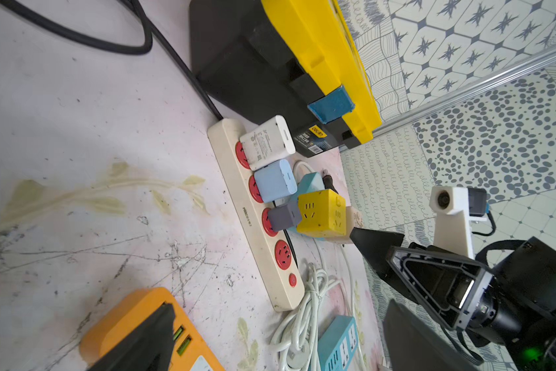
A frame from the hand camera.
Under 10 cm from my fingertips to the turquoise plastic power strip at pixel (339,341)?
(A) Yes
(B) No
B
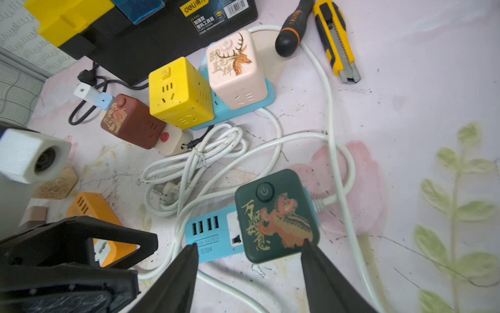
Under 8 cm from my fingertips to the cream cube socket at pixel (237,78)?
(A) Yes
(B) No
B
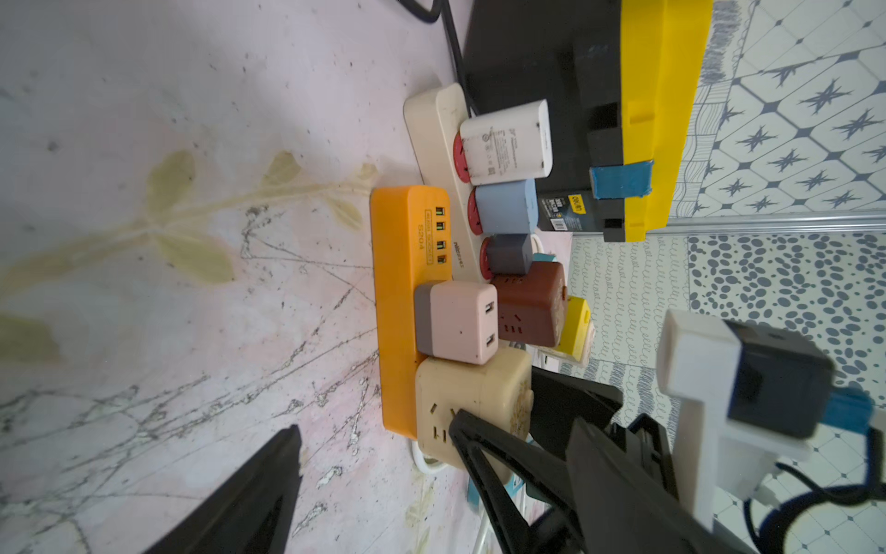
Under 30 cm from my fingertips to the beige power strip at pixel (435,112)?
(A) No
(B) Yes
B
